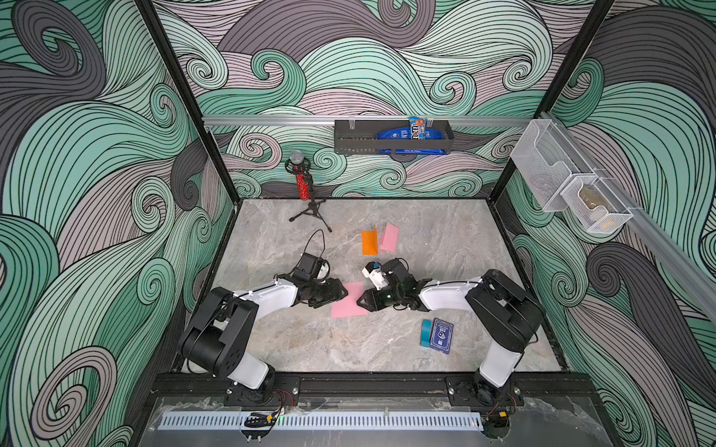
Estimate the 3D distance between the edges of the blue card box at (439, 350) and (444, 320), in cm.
9.0
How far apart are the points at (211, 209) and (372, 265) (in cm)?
69.0
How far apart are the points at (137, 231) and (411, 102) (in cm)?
91.3
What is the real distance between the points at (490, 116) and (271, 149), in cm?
83.1
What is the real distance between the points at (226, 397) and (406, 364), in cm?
50.7
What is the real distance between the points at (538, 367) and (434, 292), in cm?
46.2
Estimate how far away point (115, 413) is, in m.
0.642
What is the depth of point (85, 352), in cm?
56.9
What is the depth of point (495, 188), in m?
1.224
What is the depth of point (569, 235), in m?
0.849
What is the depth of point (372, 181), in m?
1.216
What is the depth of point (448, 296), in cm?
59.1
